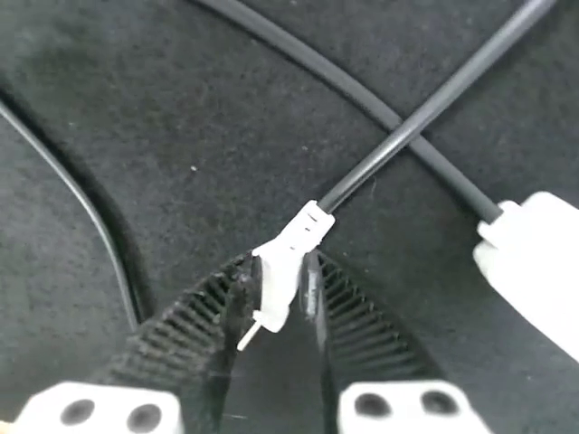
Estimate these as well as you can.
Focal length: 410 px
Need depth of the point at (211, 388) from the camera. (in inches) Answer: Approximately 3.6 in
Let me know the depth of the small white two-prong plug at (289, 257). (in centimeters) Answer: Approximately 12.2 cm
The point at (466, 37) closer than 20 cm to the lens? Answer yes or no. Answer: Yes
